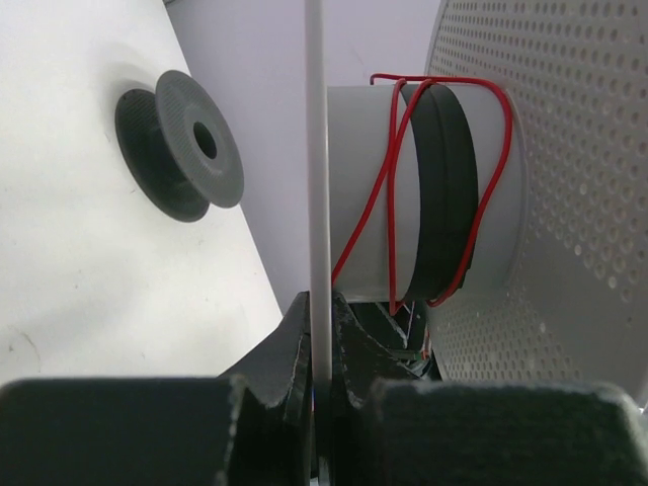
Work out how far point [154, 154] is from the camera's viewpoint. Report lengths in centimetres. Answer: 55.1 centimetres.
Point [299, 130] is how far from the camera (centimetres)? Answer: 81.4 centimetres.
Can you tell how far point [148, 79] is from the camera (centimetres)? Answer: 66.2 centimetres.
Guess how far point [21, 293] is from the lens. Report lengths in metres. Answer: 0.361 metres.
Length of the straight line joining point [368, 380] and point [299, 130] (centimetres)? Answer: 77.6 centimetres.
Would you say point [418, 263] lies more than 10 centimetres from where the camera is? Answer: Yes.
